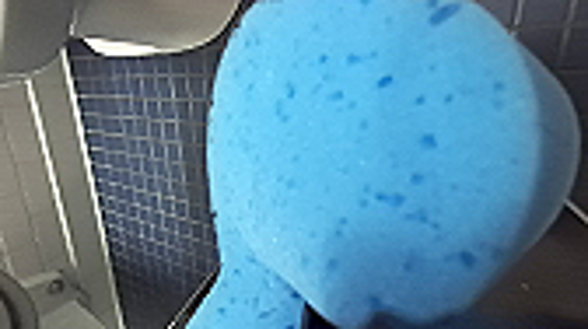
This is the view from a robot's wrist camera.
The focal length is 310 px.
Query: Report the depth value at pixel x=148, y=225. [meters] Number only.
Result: 0.892
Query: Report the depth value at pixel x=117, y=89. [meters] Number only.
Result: 0.798
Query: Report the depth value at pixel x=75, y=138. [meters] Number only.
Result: 0.930
